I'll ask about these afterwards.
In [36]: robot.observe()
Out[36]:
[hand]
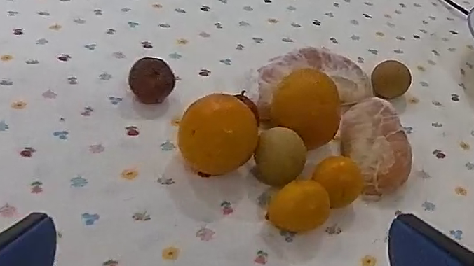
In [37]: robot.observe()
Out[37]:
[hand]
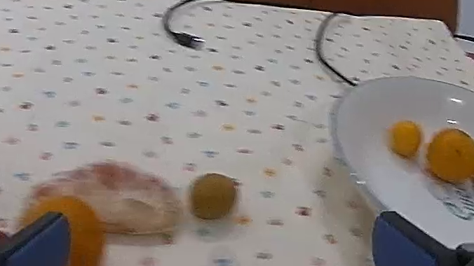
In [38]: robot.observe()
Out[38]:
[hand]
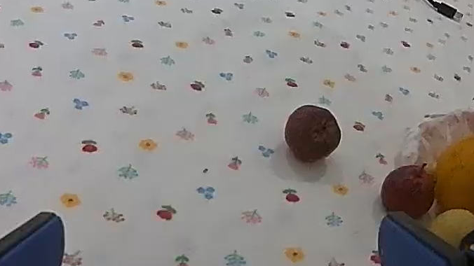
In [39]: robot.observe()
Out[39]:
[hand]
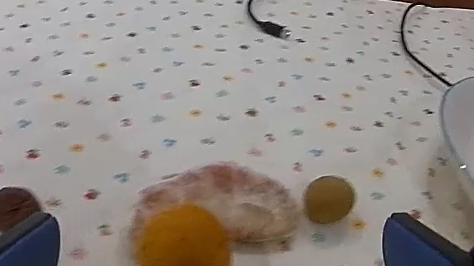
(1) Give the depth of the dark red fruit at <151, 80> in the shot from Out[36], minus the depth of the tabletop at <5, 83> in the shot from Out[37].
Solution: -74 mm
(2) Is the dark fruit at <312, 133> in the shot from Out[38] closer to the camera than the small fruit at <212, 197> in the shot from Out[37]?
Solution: Yes
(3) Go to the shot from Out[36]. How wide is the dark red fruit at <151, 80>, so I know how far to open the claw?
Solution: ~24 mm
